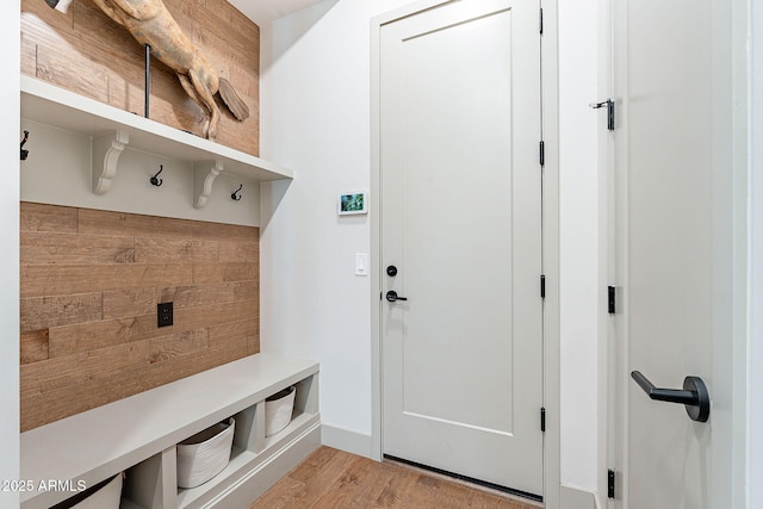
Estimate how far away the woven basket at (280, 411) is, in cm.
185.4
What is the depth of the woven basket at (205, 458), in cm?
142.7
